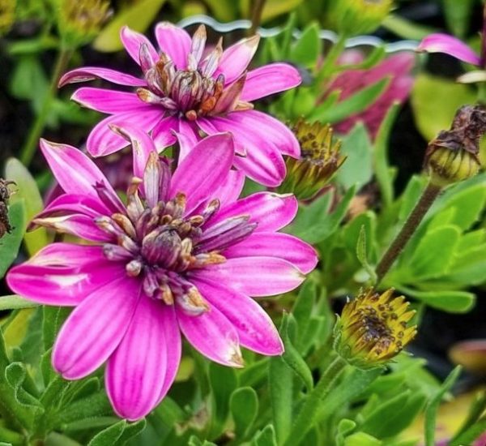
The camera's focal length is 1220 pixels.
1. Find the distance between the spiky flower center at (168, 240) and the camera. Use mm. Format: JSON
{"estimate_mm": 222}
2. open gripper how much for the spiky flower center at (168, 240)? Use mm. Format: JSON
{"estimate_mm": 20}
3. distance from camera to the flower disc florets at (373, 328)? Use mm. Format: JSON
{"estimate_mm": 248}
4. Determine whether the flower disc florets at (373, 328) is wider than 40 millimeters. Format: JSON
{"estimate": false}
